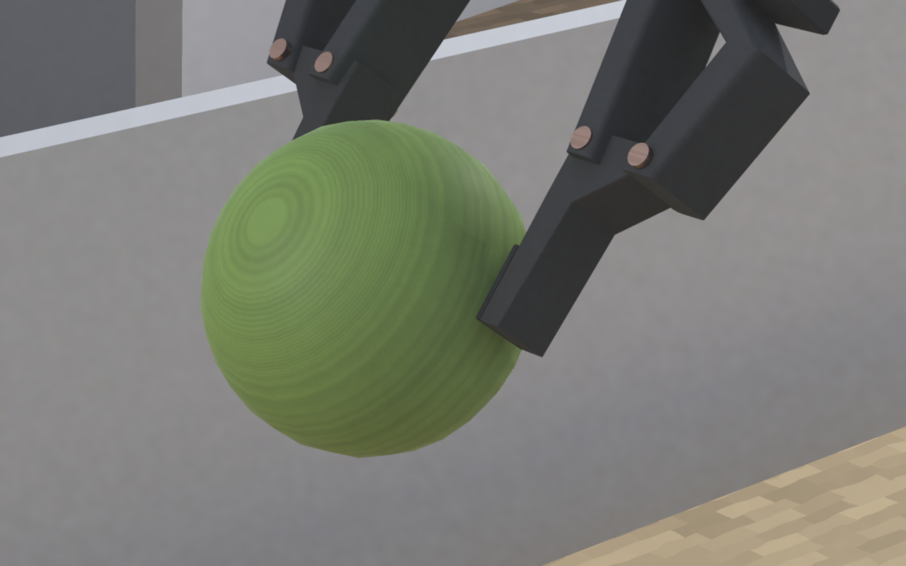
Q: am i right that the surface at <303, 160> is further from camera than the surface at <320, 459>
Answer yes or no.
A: No
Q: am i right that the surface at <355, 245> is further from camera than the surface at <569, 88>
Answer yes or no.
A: No
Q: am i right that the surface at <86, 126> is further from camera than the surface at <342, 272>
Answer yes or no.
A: Yes
